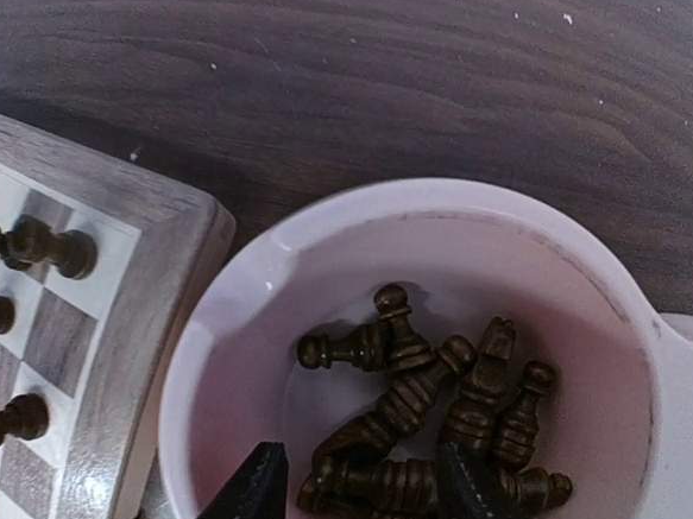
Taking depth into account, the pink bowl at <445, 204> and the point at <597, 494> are 9.7 cm apart.
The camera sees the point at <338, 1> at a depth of 16.8 cm.
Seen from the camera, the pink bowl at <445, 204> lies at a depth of 9.3 cm.
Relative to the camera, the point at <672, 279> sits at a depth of 13.7 cm.
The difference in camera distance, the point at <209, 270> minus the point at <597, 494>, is 4.1 cm.
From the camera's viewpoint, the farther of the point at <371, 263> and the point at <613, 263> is the point at <371, 263>.
